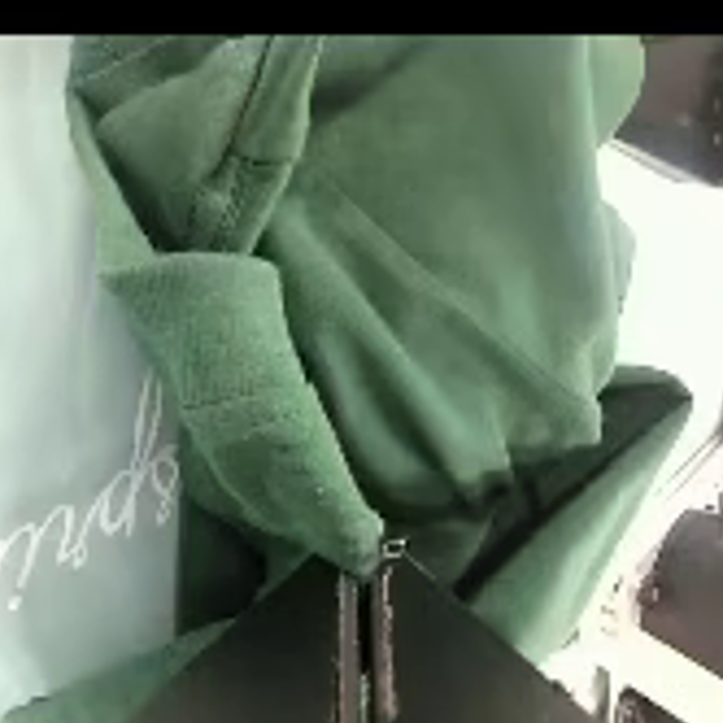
Tell me the distance between the camera and the surface at (145, 411). (in inches) A rough figure will do. Leave out the unit.
11
What is the depth value of the surface at (45, 542)? (in inches) A rough figure will do. Leave out the unit.
10
If you stretched a string from the surface at (50, 411) straight to the surface at (176, 572), how long would it be? (in inches) A rough figure will do. Leave out the unit.
3
Is the surface at (50, 411) nearer to the point the photo was taken from than the surface at (681, 202)? Write 1 for yes and 0 for no.
1
